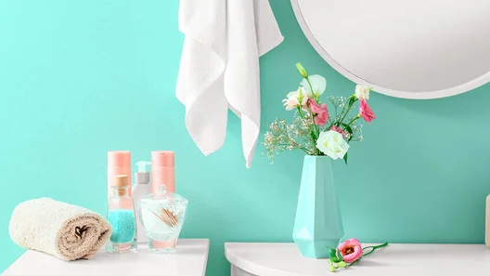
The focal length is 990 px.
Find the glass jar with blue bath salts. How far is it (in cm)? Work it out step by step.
Pixel: (122, 217)
Endpoints: (121, 175), (122, 252)
Size in pixels = sqrt((122 - 121)^2 + (252 - 175)^2) = 77 px
True size ≈ 15.6 cm
Distance = focal length * true size / size in pixels = 990 * 15.6 / 77 = 200.6 cm
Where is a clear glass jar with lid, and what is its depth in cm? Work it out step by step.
Pixel: (162, 218)
Endpoints: (162, 185), (162, 252)
Size in pixels = 252 - 185 = 67 px
True size ≈ 13.4 cm
Distance = focal length * true size / size in pixels = 990 * 13.4 / 67 = 198.0 cm
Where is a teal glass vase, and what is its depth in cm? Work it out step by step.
Pixel: (317, 209)
Endpoints: (316, 257), (317, 156)
Size in pixels = sqrt((317 - 316)^2 + (257 - 156)^2) = 101 px
True size ≈ 20.0 cm
Distance = focal length * true size / size in pixels = 990 * 20.0 / 101 = 196.0 cm
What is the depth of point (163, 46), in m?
2.153
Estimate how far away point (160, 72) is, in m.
2.161
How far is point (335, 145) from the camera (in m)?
1.882
